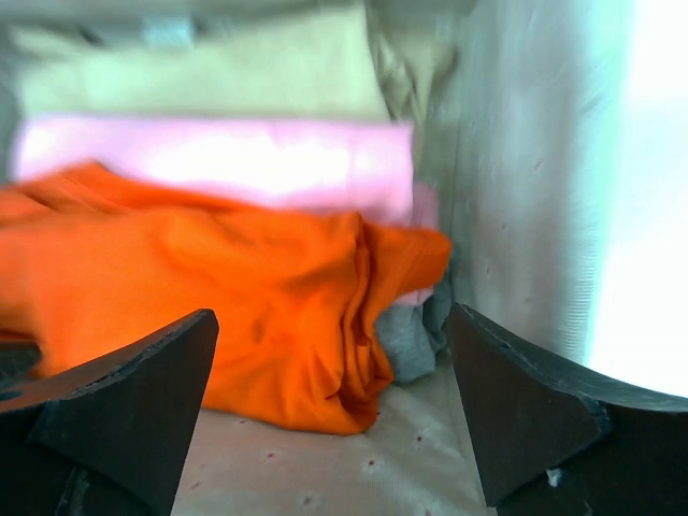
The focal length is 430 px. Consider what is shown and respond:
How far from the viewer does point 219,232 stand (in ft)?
0.658

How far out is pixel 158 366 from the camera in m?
0.103

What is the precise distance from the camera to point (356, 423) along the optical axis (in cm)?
21.1

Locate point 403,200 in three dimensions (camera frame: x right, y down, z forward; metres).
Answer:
(0.029, -0.030, 0.212)

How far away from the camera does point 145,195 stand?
0.225 metres

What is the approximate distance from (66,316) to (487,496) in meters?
0.203

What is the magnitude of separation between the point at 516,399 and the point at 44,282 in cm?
21.7

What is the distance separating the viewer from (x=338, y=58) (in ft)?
0.729

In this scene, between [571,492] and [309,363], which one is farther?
[309,363]

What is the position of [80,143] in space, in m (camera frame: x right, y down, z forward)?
(-0.152, -0.067, 0.239)

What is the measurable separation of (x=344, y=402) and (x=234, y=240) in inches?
3.83

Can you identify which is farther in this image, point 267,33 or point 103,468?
point 267,33

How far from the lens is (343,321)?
0.205m

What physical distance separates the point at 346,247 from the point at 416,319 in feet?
0.225

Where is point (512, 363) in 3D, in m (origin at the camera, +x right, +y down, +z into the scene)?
(0.037, 0.023, 0.093)

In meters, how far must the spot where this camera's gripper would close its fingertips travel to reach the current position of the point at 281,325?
0.065

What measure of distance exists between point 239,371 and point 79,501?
0.141 m

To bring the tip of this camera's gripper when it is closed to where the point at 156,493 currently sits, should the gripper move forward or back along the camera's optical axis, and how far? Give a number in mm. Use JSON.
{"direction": "back", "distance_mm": 47}

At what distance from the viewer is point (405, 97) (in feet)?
0.805

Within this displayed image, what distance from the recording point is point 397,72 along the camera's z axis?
24.0 cm

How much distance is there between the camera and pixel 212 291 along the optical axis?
0.204 metres

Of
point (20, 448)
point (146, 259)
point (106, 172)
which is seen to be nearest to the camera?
point (20, 448)

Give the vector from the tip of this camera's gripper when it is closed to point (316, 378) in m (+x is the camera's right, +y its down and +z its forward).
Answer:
(-0.009, 0.037, 0.055)

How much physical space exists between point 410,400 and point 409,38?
20.5 centimetres

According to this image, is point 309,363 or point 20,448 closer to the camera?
point 20,448

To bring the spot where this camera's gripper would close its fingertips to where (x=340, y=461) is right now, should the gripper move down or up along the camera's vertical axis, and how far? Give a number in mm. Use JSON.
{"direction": "down", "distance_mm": 71}

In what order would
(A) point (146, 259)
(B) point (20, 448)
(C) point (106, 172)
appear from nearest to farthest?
1. (B) point (20, 448)
2. (A) point (146, 259)
3. (C) point (106, 172)
